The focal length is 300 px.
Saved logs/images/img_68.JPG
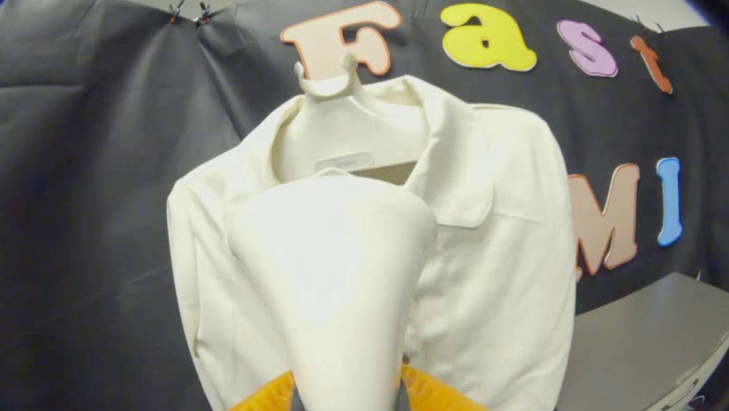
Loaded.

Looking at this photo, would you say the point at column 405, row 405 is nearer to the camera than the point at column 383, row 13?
Yes
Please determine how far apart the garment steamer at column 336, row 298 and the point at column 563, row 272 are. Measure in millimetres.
239 millimeters
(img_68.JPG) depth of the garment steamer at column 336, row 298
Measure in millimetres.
97 millimeters
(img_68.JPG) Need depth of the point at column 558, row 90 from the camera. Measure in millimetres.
579 millimeters
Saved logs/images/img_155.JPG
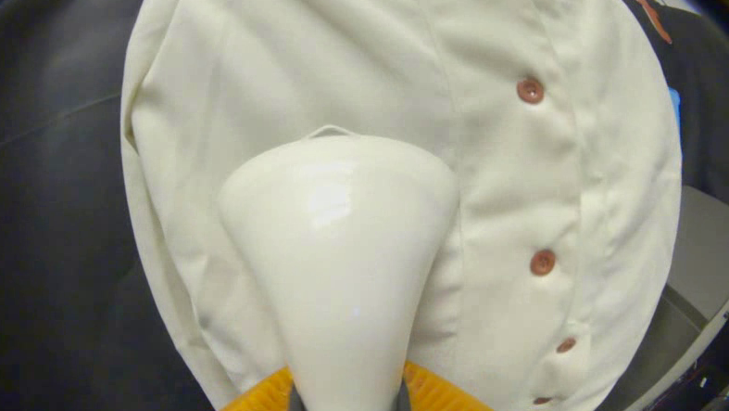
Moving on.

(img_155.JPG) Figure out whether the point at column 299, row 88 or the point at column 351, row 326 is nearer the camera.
The point at column 351, row 326
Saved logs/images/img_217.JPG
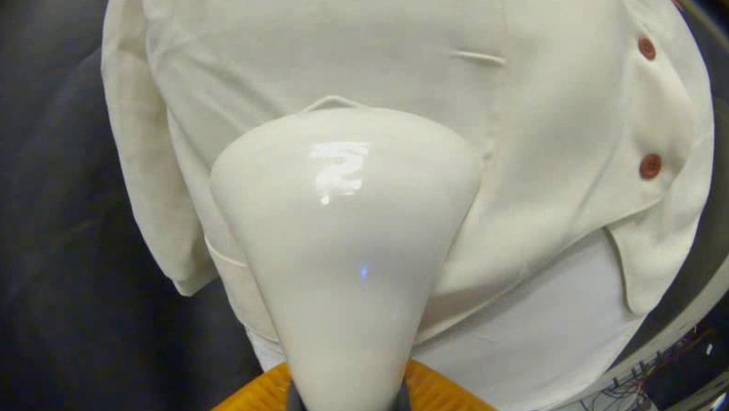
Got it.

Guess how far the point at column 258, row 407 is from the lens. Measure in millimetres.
79 millimeters
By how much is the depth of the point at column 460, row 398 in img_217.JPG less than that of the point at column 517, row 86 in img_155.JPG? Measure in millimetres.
42 millimeters
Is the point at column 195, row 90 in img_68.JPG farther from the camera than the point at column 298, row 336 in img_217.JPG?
Yes
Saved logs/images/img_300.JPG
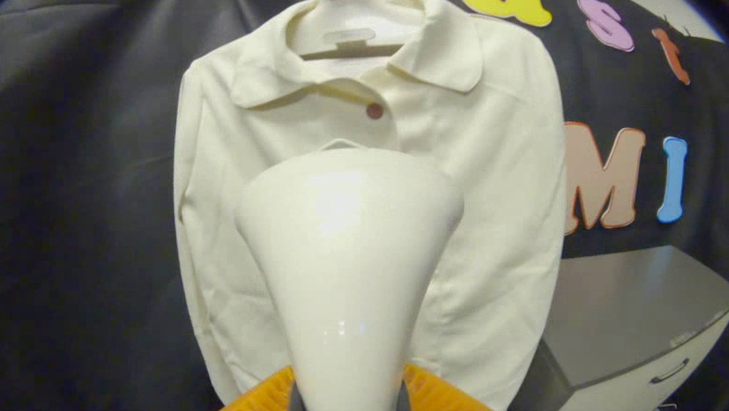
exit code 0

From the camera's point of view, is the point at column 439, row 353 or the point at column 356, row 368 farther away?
The point at column 439, row 353
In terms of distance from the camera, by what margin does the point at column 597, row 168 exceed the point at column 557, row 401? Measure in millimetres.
339 millimeters
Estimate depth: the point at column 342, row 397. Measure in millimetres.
84 millimeters
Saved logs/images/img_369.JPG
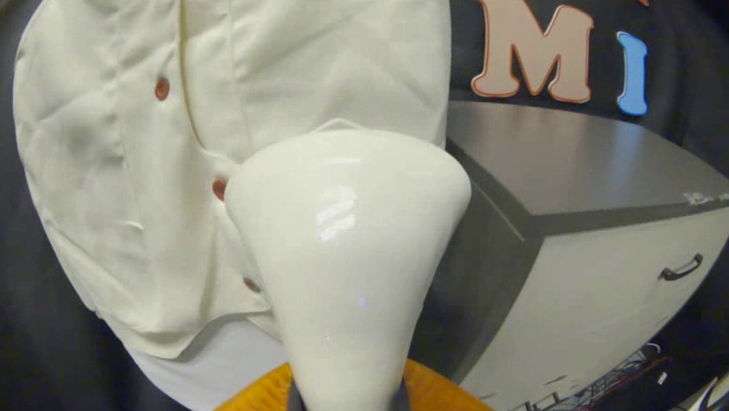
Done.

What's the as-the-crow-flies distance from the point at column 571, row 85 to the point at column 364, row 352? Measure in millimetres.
680 millimeters
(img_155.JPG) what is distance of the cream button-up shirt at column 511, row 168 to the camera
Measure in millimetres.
131 millimeters
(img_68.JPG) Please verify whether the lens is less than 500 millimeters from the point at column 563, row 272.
Yes
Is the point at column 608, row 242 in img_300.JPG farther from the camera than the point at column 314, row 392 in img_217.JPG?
Yes
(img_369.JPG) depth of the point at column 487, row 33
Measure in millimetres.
416 millimeters
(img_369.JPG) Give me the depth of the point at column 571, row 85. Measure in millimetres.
464 millimeters
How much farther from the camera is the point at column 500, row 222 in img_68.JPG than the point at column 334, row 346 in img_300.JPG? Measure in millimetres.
140 millimeters
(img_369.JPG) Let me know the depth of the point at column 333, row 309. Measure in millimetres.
95 millimeters
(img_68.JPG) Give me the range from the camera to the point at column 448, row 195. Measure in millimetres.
229 millimeters
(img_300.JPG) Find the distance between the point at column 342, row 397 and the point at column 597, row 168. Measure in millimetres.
746 millimeters
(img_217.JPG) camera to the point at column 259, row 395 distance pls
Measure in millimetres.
88 millimeters
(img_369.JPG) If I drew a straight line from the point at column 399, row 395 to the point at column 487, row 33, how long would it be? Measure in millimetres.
588 millimeters
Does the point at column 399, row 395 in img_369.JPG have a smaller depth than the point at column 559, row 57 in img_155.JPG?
Yes
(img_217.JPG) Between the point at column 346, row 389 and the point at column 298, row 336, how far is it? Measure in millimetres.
29 millimeters
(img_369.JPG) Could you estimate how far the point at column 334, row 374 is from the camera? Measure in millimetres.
88 millimeters
